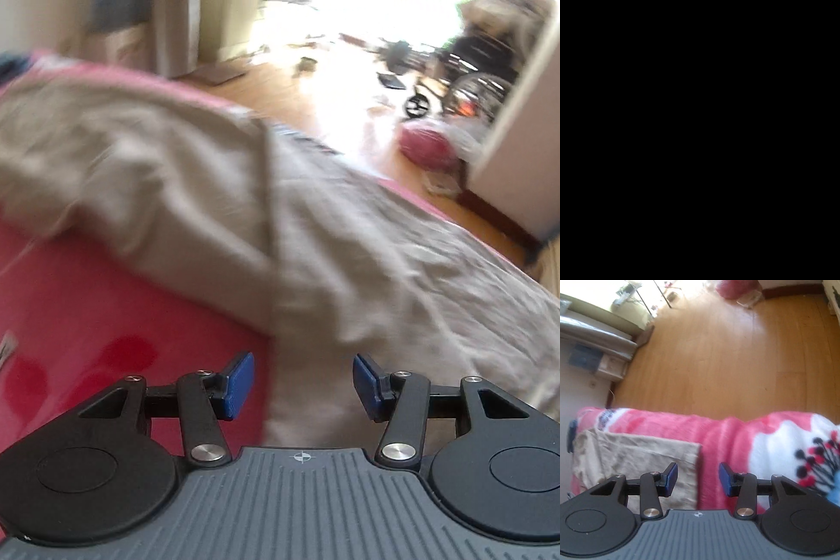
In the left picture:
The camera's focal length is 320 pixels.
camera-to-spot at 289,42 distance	189.3cm
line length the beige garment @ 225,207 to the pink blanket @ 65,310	14.4cm
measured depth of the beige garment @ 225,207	23.3cm
